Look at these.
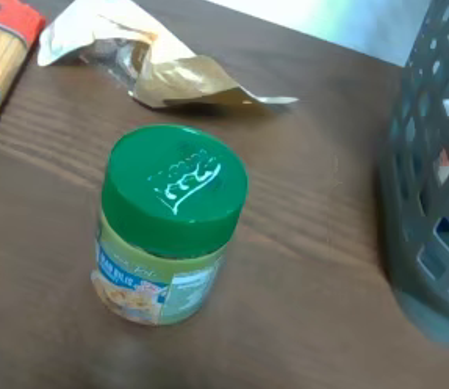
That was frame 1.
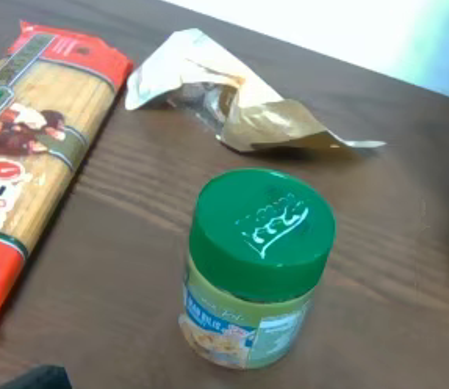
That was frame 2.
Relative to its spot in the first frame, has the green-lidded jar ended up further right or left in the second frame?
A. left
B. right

B

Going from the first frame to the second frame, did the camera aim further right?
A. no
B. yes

A

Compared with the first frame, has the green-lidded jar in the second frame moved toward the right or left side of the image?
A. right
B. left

A

